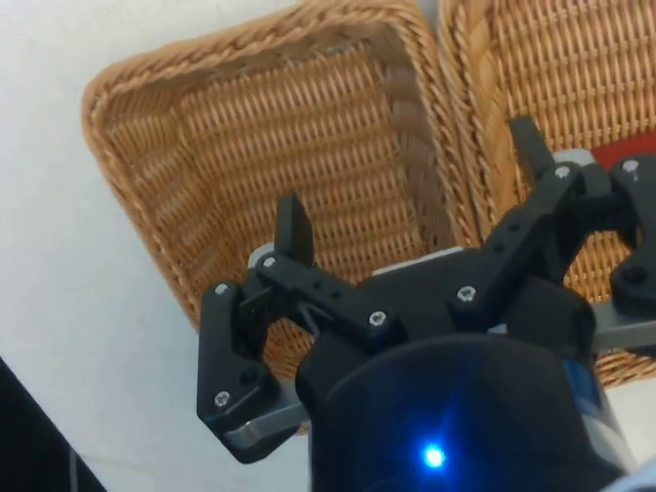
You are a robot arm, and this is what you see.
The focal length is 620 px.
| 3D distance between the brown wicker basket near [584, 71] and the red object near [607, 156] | 2 inches |
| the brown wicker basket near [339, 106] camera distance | 15 inches |
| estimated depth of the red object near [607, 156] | 15 inches |
